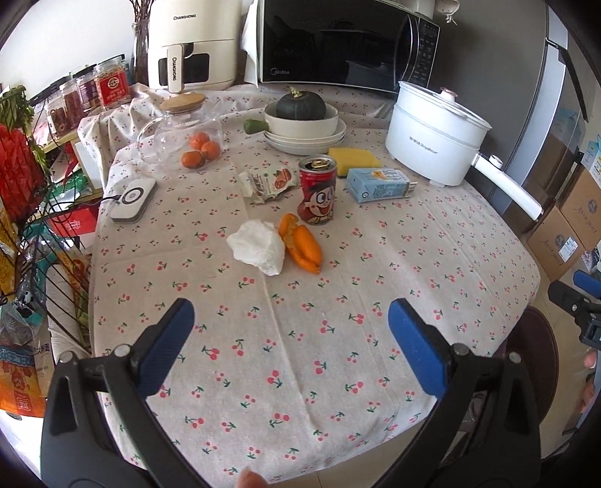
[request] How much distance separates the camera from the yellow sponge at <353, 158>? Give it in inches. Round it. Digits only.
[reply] 15
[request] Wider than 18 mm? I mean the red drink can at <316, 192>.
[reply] yes
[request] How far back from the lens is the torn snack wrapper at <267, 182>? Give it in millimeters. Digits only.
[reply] 356
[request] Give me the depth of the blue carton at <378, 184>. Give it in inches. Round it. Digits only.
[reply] 13
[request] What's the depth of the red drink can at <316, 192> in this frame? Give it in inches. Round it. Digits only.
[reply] 11
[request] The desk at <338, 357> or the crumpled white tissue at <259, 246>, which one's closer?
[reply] desk
